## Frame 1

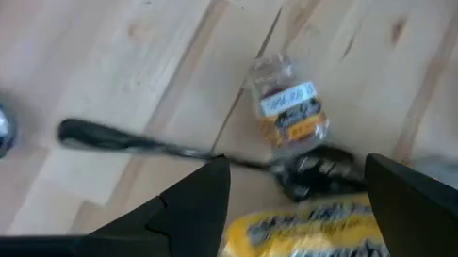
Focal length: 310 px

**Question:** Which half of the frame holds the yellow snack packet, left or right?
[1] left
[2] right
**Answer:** [2]

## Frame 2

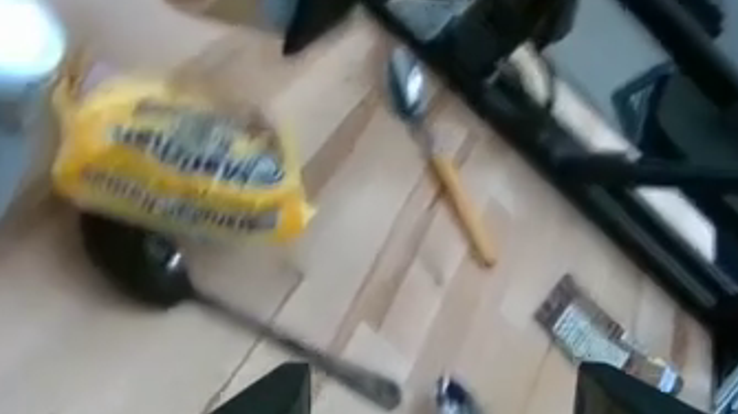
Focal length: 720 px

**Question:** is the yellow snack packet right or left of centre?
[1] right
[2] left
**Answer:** [2]

